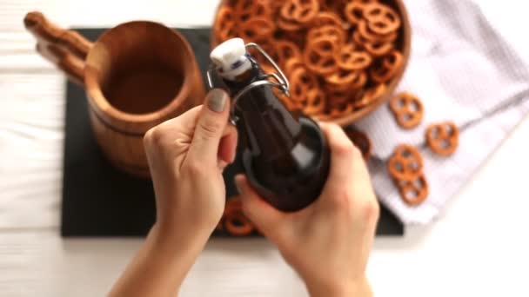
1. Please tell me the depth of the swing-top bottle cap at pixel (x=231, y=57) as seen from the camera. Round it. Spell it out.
Twenty-five inches
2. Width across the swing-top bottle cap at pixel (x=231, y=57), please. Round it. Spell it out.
One inch
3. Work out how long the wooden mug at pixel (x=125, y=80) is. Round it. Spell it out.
Six inches
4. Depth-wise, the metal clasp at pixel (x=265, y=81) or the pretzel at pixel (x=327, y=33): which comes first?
The metal clasp
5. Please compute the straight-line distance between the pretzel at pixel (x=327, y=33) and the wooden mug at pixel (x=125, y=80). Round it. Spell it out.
Eight inches
